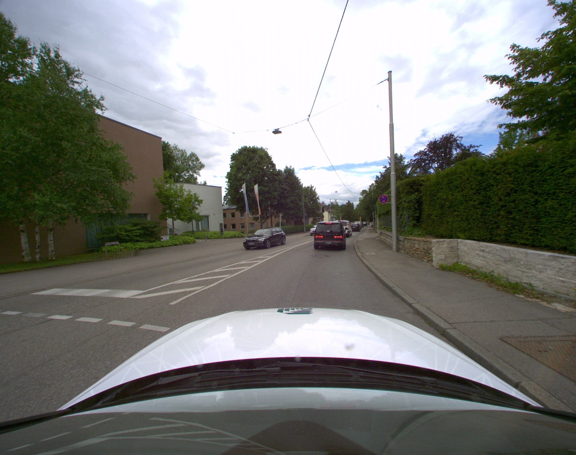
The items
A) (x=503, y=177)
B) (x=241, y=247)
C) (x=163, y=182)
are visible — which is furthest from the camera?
(x=163, y=182)

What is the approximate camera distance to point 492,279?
486 centimetres

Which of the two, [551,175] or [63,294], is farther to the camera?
[63,294]

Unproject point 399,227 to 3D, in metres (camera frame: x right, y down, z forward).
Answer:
(5.34, 0.08, 10.69)

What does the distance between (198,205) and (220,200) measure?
6309 mm

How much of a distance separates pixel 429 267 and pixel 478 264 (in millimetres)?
1178

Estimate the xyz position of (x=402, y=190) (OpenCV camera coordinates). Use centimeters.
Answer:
(500, -158, 978)

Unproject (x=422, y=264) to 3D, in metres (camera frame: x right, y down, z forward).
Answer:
(4.37, 1.25, 7.20)

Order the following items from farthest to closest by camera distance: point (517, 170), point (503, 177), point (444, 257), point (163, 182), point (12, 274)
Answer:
point (163, 182), point (12, 274), point (444, 257), point (503, 177), point (517, 170)

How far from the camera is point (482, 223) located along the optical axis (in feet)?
19.6

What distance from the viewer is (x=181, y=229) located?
28202 mm

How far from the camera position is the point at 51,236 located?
1349 centimetres

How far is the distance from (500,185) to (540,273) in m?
2.31

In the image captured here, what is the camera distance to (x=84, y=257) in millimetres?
12650

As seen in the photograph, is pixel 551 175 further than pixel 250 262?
No

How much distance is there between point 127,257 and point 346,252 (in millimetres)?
12338

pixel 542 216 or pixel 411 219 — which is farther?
pixel 411 219

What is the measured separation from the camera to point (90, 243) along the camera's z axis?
623 inches

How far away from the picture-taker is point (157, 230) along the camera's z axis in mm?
17180

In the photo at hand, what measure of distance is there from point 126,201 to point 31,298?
7790 mm

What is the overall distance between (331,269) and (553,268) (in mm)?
4979

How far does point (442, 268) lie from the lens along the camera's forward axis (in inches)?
251

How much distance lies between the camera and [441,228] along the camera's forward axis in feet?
25.3
